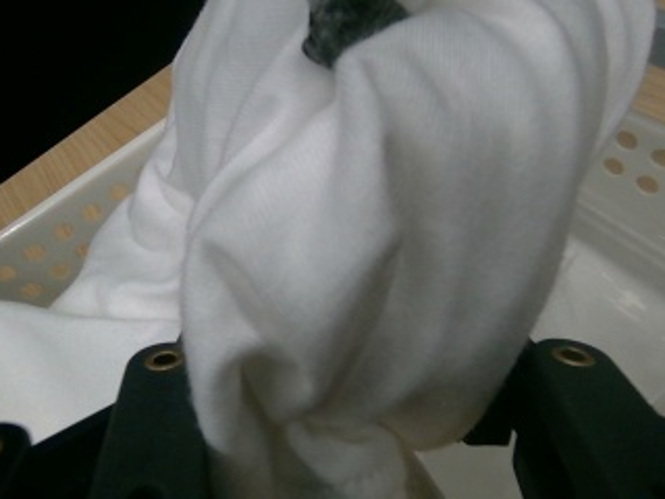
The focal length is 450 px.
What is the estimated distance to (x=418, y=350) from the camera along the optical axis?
0.063 metres

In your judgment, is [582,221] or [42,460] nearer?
[42,460]

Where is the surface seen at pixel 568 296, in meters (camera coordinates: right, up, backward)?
(0.107, -0.021, -0.214)

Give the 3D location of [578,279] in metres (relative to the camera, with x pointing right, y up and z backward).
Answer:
(0.114, -0.014, -0.217)

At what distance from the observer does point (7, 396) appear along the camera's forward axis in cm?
11.0

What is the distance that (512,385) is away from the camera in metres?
0.080

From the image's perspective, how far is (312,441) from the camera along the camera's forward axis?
67mm

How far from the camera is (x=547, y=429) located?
67 millimetres

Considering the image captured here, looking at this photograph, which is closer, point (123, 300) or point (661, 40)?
point (123, 300)

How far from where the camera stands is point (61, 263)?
0.670ft

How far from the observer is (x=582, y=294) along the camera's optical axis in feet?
0.702

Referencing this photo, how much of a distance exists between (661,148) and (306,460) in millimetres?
194

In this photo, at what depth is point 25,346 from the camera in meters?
0.116

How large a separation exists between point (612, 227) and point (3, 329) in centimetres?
24.2

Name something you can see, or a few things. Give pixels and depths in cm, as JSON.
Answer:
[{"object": "cloth", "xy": [381, 208], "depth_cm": 5.3}]

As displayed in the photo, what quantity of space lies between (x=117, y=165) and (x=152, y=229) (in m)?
0.078

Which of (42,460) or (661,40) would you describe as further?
(661,40)
